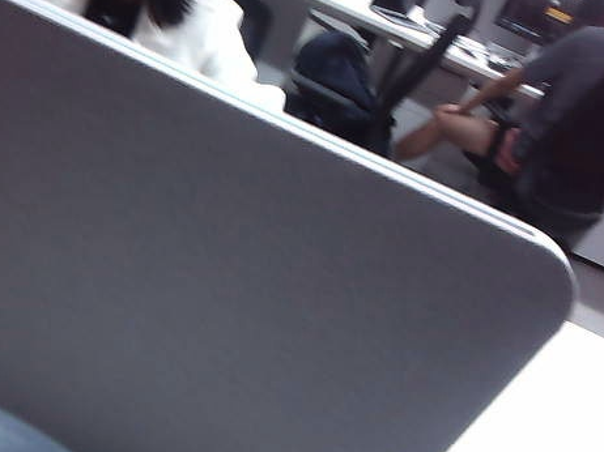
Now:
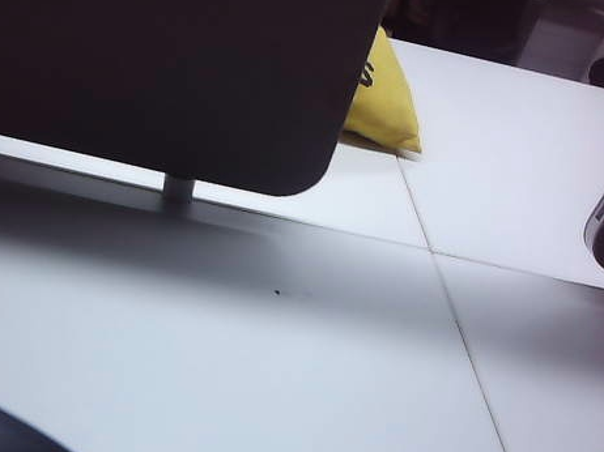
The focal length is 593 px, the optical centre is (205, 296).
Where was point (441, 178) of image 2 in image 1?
out of view
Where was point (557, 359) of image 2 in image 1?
out of view
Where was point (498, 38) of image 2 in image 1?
[584, 205]
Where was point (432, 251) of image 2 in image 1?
out of view
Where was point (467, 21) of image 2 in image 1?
[555, 182]
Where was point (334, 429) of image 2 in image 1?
out of view
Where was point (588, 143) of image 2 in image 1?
out of view
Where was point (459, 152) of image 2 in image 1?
out of view
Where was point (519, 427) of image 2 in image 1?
out of view
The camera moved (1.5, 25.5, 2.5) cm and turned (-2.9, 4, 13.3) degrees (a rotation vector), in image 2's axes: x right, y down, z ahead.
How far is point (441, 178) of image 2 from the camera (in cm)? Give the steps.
Same point in image 1: out of view, so can't triangulate
Depth ≈ 58.5 cm
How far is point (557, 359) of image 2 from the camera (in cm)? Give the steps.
Same point in image 1: out of view, so can't triangulate
Depth ≈ 37.9 cm
